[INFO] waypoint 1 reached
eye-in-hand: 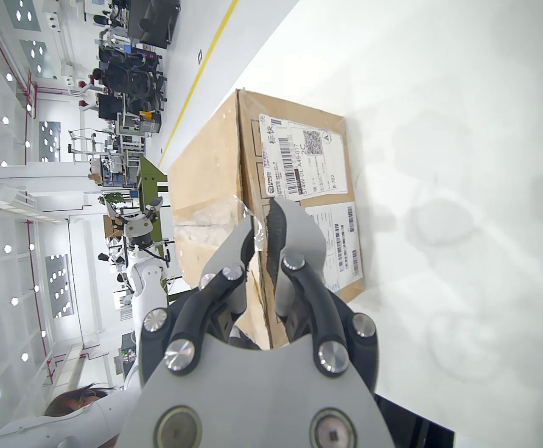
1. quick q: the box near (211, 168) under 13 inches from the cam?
Yes
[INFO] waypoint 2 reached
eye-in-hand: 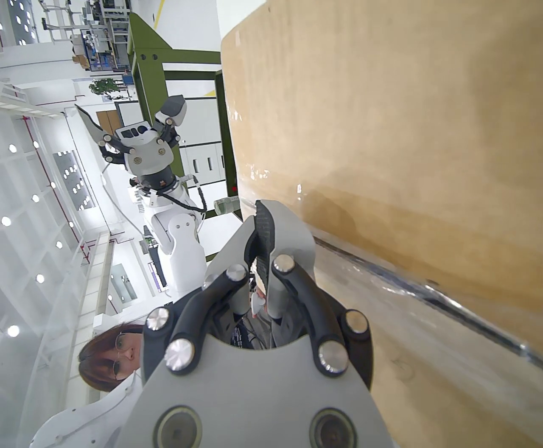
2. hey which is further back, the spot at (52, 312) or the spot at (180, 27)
The more distant is the spot at (52, 312).
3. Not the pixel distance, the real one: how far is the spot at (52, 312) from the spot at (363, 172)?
Close to 250.2 inches.
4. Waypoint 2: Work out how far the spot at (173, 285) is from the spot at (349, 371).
About 17.0 inches, straight-line.
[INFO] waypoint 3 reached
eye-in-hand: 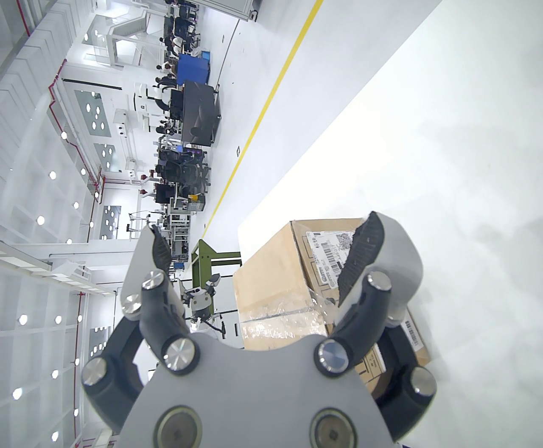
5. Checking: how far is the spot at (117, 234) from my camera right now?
Maybe 228.9 inches.
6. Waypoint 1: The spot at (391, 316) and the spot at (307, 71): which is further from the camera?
The spot at (307, 71) is further away.
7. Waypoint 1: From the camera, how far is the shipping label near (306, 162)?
Somewhere near 8.7 inches.
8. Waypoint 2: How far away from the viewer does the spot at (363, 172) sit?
Looks like 3.1 inches.
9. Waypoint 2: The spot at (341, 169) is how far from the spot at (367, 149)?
Roughly 0.6 inches.
